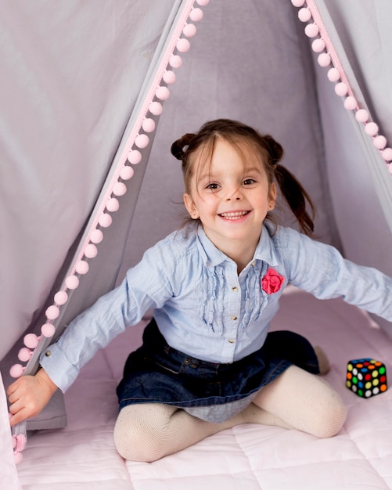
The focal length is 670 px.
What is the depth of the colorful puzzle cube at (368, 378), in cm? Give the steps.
Opposite edges: (346, 378), (386, 378)
Actual span ≈ 9.8 cm
Span in pixels = 386 − 346 = 40 px
Distance from the camera = focal length × actual span ÷ span in pixels = 670 × 9.8 ÷ 40 = 164.2 cm
